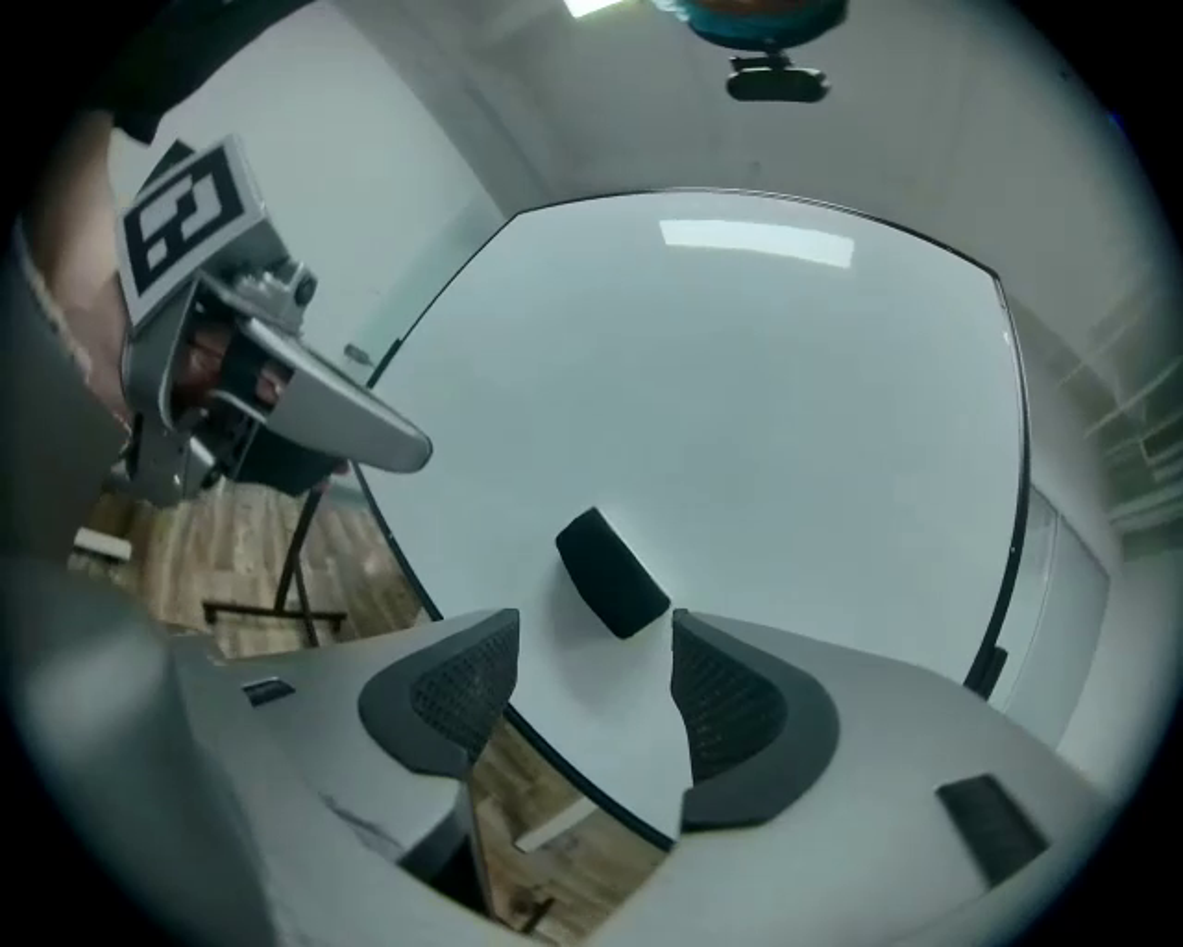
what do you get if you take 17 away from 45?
45 minus 17 is 28.
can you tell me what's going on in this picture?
a fisheye view shows a gripper's two jaws near a dark block on a big whiteboard, with another hand-held gripper on the left and a wood-look floor below.
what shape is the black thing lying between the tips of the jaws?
a rectangular block
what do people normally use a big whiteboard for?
it's for writing or drawing on with markers that can be wiped off.
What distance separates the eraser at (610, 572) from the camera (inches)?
8.5
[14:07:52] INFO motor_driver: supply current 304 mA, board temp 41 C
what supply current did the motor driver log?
304 mA
